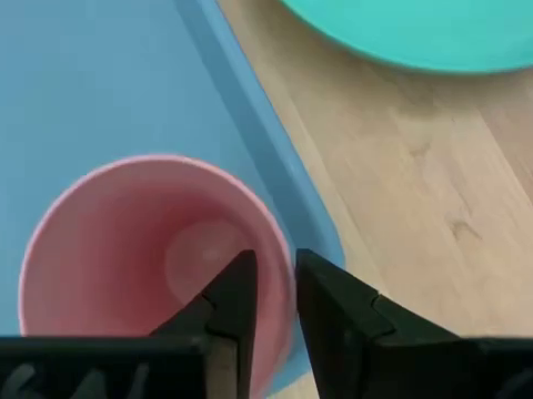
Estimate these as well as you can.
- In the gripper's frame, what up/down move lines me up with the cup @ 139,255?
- Down by 23 millimeters.
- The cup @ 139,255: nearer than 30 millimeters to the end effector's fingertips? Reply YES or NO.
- NO.
